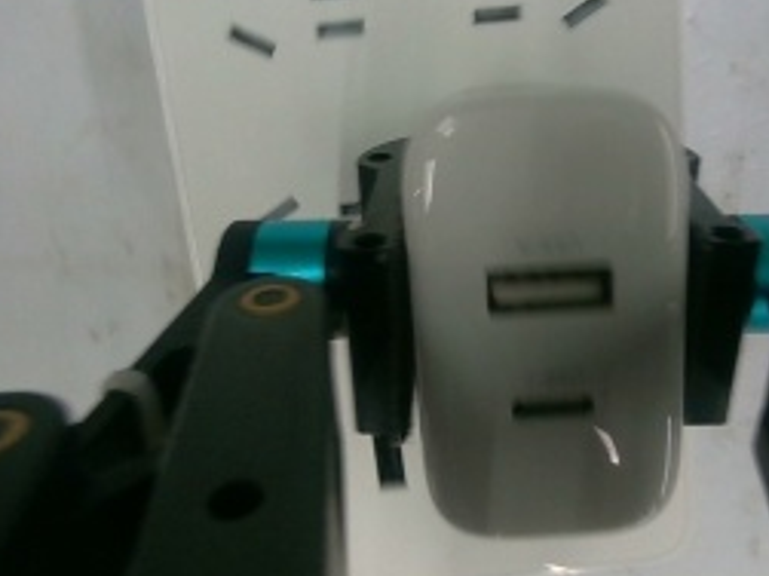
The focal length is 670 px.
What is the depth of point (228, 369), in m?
0.062
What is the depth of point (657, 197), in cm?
7.9
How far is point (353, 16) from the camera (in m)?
0.106
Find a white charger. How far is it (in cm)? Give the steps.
Position in the image: (543, 179)
Edges: (415, 310), (681, 310)
Size in the image = 681 − 415 = 266 px
Real size ≈ 3.3 cm
Depth = focal length × real size / size in the image = 670 × 3.3 / 266 = 8.3 cm
